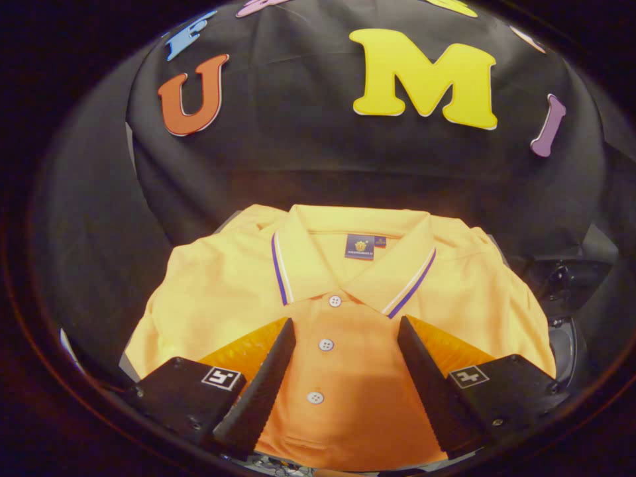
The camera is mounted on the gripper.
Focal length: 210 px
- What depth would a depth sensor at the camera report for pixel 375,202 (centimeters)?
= 56.4
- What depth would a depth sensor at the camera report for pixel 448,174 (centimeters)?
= 46.1
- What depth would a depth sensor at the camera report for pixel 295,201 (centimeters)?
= 61.0
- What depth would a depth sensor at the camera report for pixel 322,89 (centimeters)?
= 37.8
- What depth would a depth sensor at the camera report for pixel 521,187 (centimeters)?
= 40.9
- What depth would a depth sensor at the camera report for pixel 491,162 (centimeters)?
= 39.8
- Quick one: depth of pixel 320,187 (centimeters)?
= 56.3
